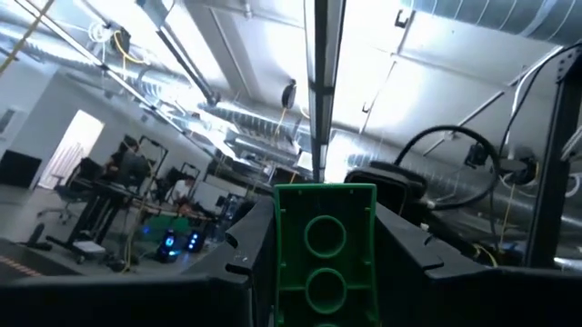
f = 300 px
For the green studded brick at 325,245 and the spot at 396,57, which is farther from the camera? spot at 396,57
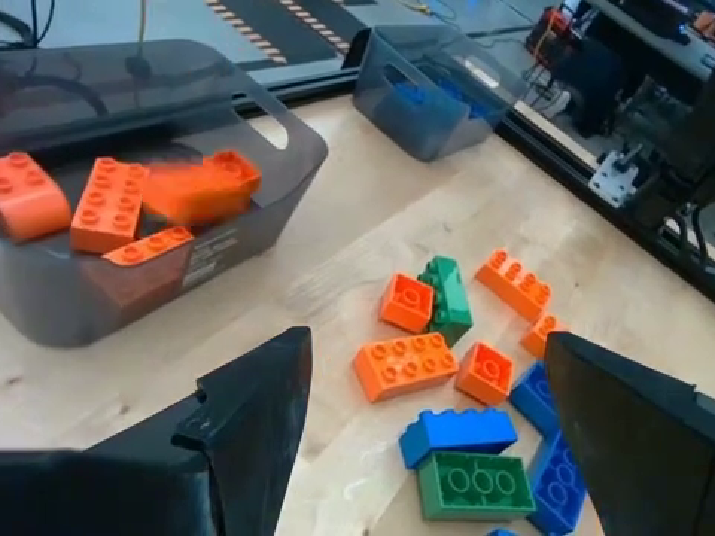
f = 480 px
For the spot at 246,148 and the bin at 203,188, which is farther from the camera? spot at 246,148
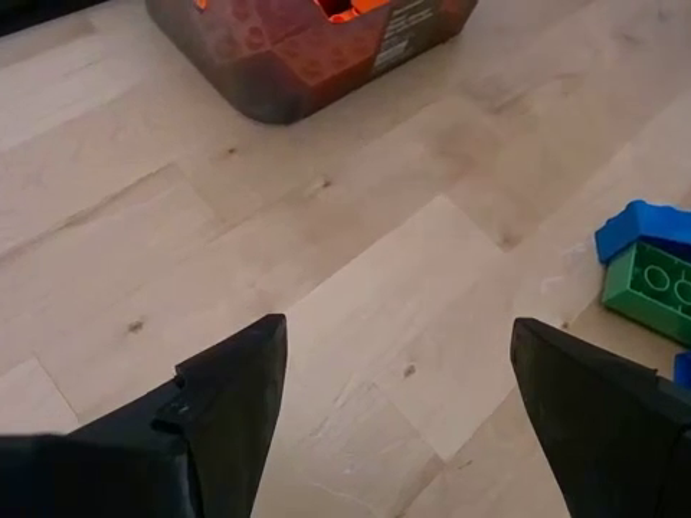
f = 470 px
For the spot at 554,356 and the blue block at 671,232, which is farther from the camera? blue block at 671,232
